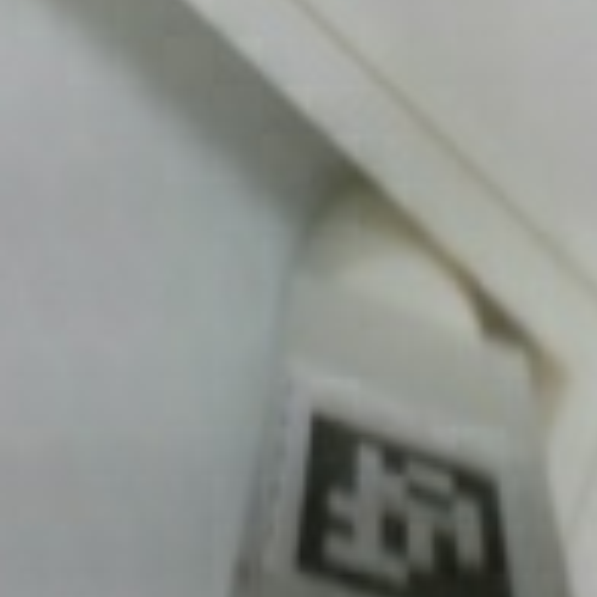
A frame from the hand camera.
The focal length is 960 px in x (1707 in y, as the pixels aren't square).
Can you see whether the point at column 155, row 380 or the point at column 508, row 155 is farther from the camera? the point at column 155, row 380
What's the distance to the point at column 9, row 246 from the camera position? 6.2 in
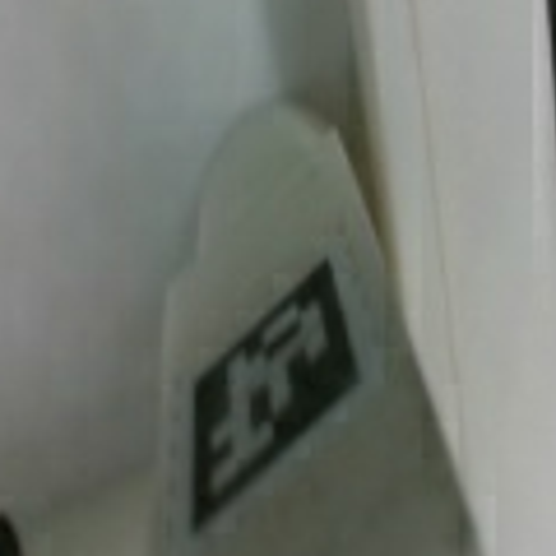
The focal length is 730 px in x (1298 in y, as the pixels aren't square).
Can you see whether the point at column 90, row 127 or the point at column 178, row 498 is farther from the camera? the point at column 90, row 127
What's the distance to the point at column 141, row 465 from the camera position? 6.0 in
